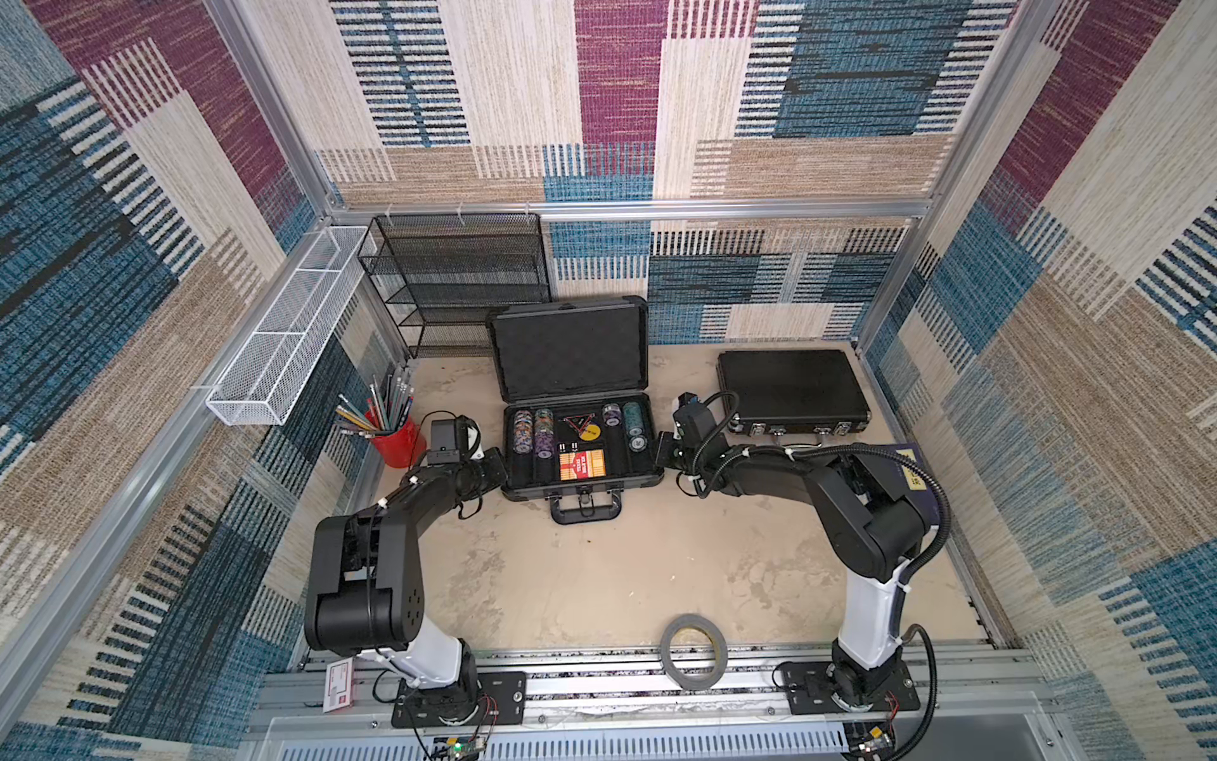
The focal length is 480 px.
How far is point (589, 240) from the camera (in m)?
1.036
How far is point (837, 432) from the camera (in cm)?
103.7
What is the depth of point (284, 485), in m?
0.828
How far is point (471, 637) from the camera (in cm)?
80.9
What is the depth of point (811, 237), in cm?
104.0
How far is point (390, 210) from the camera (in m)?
0.936
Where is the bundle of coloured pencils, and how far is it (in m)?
(387, 408), 0.978 m
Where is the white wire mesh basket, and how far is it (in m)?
(262, 385), 0.714 m
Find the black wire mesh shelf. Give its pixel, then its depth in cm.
(423, 260), 106.2 cm
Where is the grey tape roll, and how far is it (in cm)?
(686, 680), 74.1 cm
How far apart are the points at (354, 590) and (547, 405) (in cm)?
63.7
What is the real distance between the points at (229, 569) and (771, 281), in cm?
115.5
